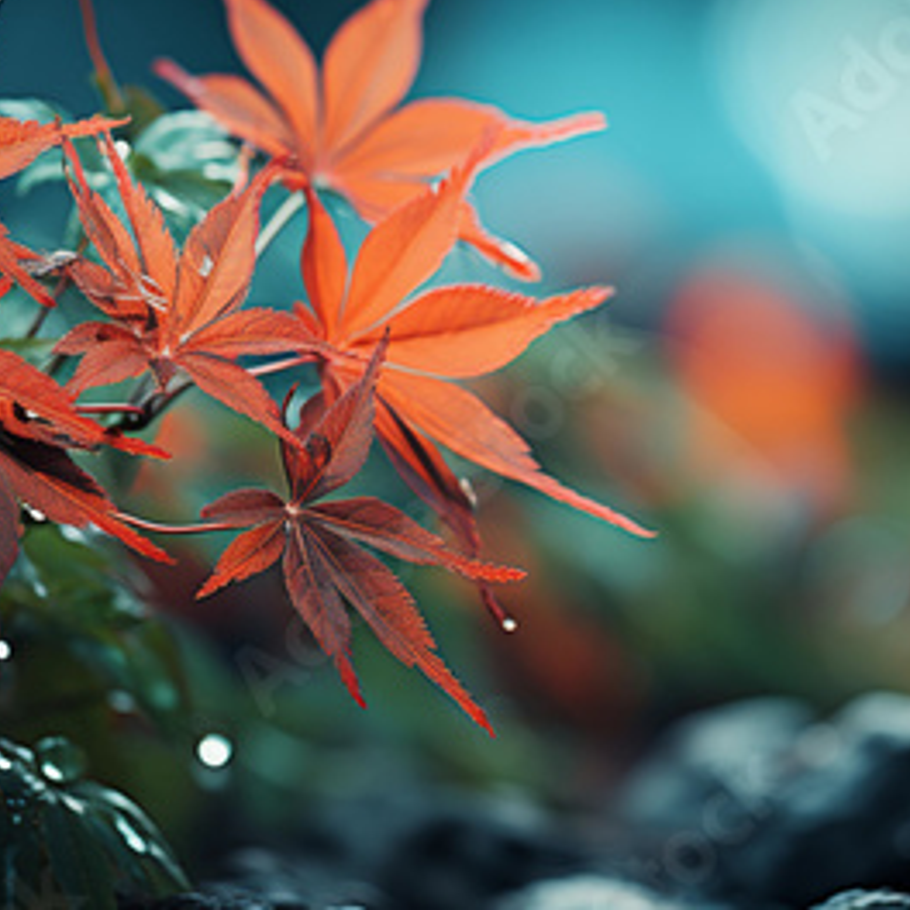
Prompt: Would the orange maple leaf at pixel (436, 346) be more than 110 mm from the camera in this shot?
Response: Yep.

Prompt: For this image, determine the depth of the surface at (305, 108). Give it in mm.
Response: 307

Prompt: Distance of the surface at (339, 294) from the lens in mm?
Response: 264

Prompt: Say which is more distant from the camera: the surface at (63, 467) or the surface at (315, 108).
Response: surface at (315, 108)

